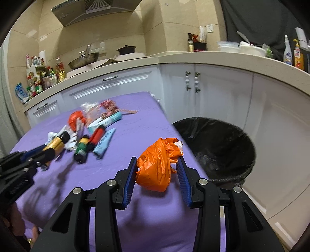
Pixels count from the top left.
What would you say the width of the crumpled orange plastic bag @ <158, 168> is? -> 31 millimeters.
Tell me how far into the scene the red bottle @ <97, 136> sits, measured from the camera. -> 215 millimeters.
Between the green bottle @ <81, 149> and the red bottle @ <97, 136>, how far is it? -> 43 millimeters.
From where this photo was taken, how far away is the black-lined trash bin @ <219, 147>? -> 391 millimeters.
When you look at this picture and think about how far things are from the camera, which would you say is nearer, the crumpled orange plastic bag @ <158, 168> or the green bottle @ <81, 149>? -> The crumpled orange plastic bag.
